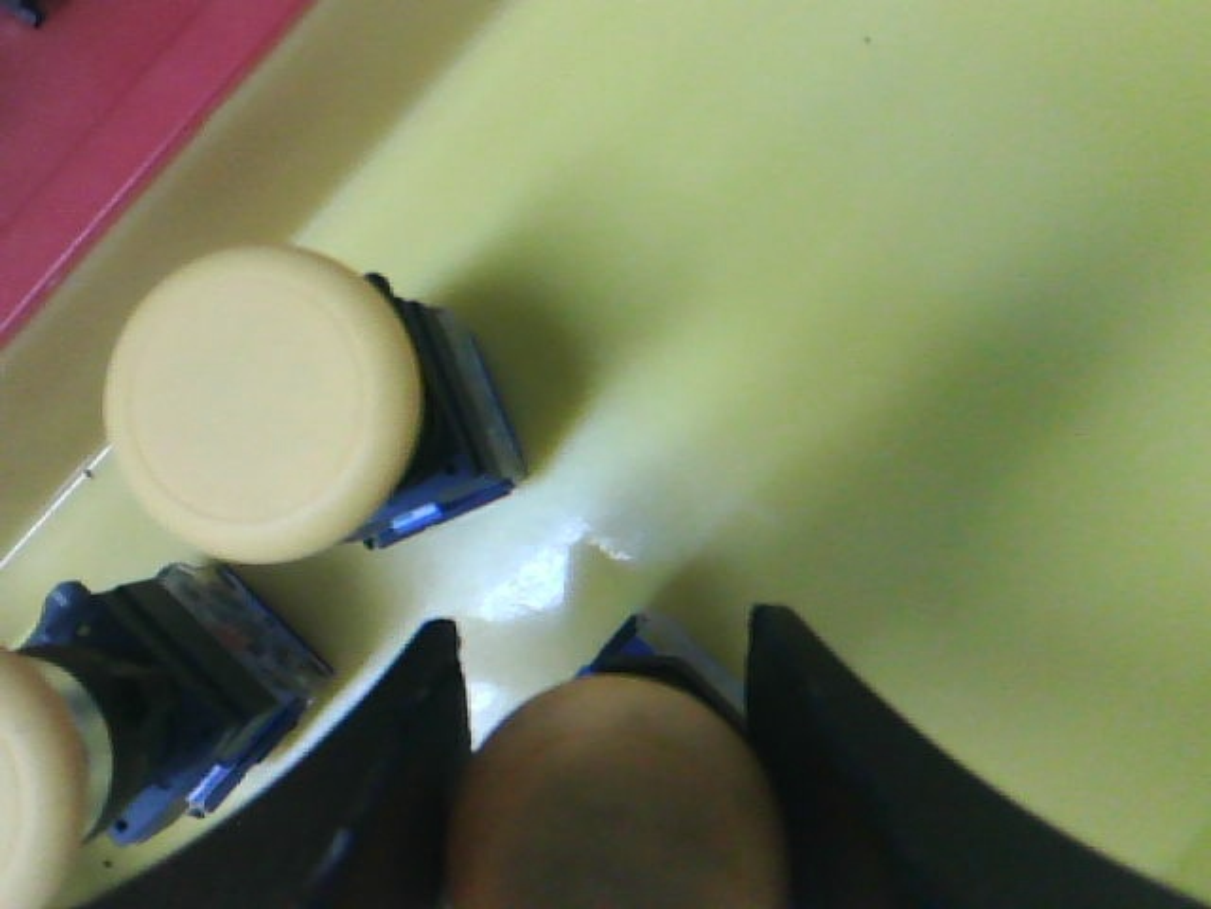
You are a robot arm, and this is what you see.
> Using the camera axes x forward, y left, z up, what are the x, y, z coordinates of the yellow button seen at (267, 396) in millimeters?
[111, 40, 4]
